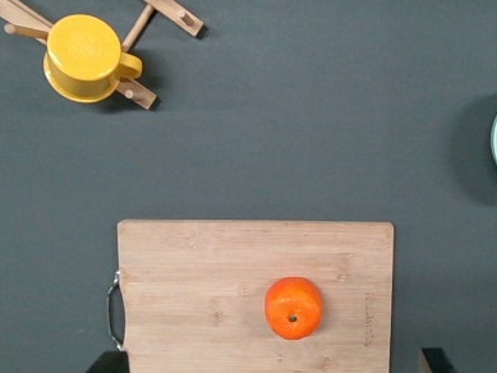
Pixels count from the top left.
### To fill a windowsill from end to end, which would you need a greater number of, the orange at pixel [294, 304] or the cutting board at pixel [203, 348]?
the orange

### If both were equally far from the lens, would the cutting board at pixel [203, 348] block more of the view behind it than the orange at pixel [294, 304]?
yes

